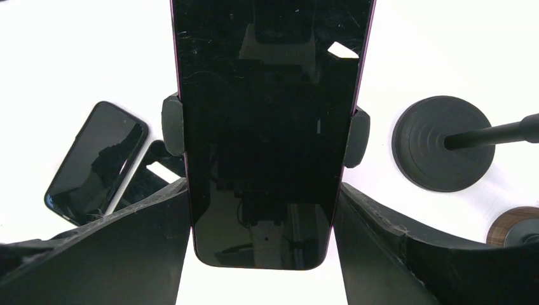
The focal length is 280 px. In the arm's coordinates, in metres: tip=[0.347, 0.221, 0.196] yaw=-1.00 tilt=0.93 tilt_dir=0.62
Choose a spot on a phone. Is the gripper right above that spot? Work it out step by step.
Phone: at (105, 149)
Going straight down, the gripper lands at: (262, 184)
Error right in the picture ≈ -0.207 m
Error up in the picture ≈ 0.029 m
Picture right, in the arm's axes = (cos(yaw), sin(yaw)) = (cos(-1.00), sin(-1.00)) = (0.540, -0.841)
Picture up, in the arm's axes = (-sin(yaw), cos(yaw)) = (0.841, 0.540)
Move = error right * picture right + error up * picture up = -0.207 * (0.540, -0.841) + 0.029 * (0.841, 0.540) = (-0.087, 0.190) m
Goal = tip + move = (0.347, 0.221) + (-0.087, 0.190) = (0.260, 0.411) m
Distance to move = sqrt((-0.087)^2 + 0.190^2) = 0.209 m
Lined up (within 0.02 m)? 0.209 >= 0.02, so no
